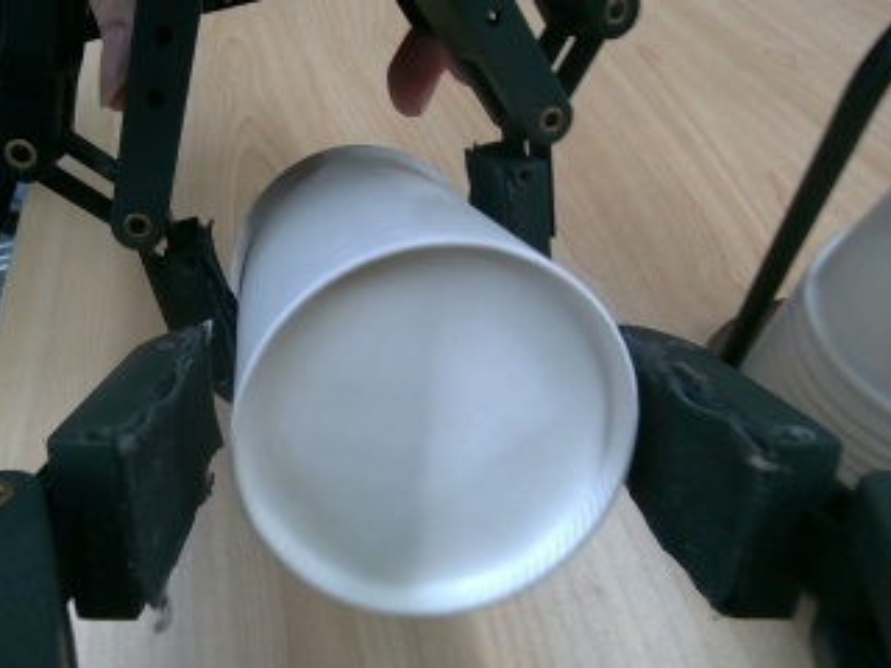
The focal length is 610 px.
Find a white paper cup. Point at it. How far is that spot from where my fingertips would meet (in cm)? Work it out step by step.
Where the fingertips would meet: pixel (408, 368), depth ≈ 11.2 cm
White paper cup: pixel (432, 418), depth ≈ 7.9 cm
Ahead = object depth − fingertip depth = 7.9 − 11.2 = -3.3 cm
Right of the fingertips ≈ 0.1 cm
Down from the fingertips ≈ 0.5 cm
Distance = √(ahead² + right² + down²) = √((-3.3)² + 0.1² + 0.5²) = 3.3 cm
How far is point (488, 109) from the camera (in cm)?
13.2
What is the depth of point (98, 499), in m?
0.066
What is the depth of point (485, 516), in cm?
8.4
